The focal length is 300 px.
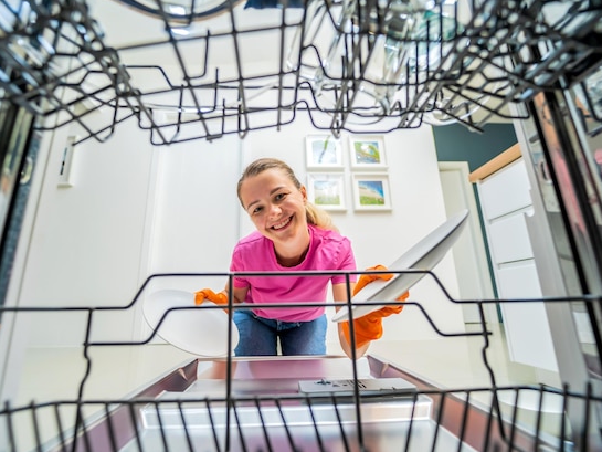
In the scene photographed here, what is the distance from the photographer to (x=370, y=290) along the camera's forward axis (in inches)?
13.4

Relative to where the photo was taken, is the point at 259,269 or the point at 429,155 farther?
the point at 429,155

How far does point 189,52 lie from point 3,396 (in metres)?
1.97

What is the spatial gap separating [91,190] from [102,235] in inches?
14.0

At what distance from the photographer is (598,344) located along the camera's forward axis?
253 millimetres

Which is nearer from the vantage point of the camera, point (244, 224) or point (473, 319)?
point (244, 224)

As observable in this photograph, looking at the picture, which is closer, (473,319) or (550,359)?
(550,359)

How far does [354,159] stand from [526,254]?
1441 mm

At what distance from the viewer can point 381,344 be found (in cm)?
198

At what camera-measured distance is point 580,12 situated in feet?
0.71

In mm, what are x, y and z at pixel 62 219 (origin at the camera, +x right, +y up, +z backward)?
(-1690, 47, -2062)

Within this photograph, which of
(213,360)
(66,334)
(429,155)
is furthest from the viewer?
(429,155)

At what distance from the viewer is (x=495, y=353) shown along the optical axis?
5.29 ft

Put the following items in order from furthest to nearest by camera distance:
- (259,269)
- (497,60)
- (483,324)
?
1. (259,269)
2. (497,60)
3. (483,324)

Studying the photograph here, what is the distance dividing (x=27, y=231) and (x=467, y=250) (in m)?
3.14

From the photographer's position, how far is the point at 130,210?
83.4 inches

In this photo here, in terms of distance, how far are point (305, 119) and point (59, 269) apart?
2063 mm

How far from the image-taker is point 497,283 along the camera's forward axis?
1.35 meters

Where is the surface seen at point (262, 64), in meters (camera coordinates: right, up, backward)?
(-0.30, 1.21, -2.26)

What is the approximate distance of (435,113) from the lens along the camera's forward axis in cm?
41

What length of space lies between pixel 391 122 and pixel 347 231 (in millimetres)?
976

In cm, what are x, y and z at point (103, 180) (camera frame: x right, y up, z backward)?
(-146, 33, -216)

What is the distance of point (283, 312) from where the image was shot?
2.73 feet
